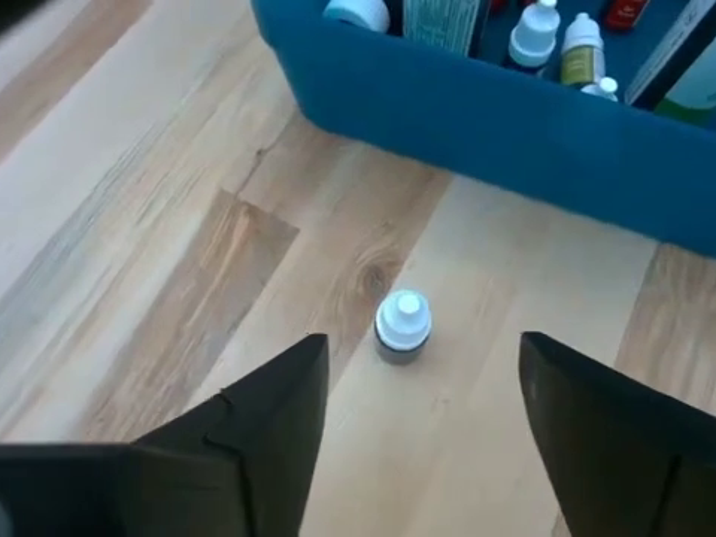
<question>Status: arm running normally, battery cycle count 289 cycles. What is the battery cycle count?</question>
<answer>The battery cycle count is 289 cycles.</answer>
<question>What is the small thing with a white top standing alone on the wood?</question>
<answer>A small bottle</answer>
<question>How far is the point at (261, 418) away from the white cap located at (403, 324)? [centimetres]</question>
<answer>8.0 cm</answer>
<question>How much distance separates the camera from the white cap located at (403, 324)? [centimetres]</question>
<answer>14.3 cm</answer>
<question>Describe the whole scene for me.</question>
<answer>A small bottle with a white cap stands on a wooden surface, between two dark gripper fingers. Behind it is a blue bin holding more small bottles and some other items. The wood has light and brown planks with visible grain.</answer>
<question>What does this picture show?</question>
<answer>It shows a gripper over a wooden surface with a small white-capped bottle on it and a blue bin of bottles and other items nearby.</answer>
